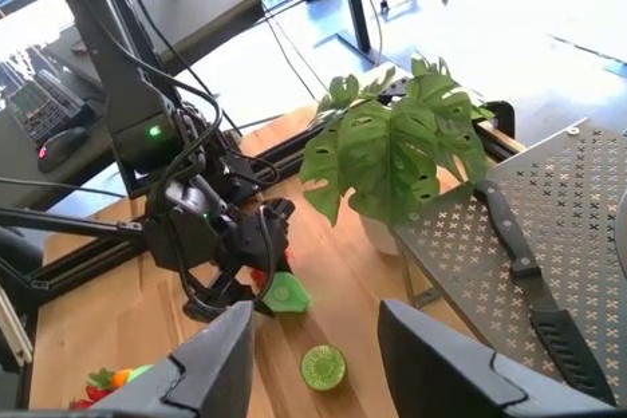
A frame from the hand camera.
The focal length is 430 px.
<question>Viewing the camera frame through a mirror by mistake, on which side of the gripper would the leafy plant seem to be, right or left?</question>
<answer>Left</answer>
<question>If the leafy plant slid straight away from the gripper, which way would it move across this image, left or right?</question>
<answer>Right</answer>
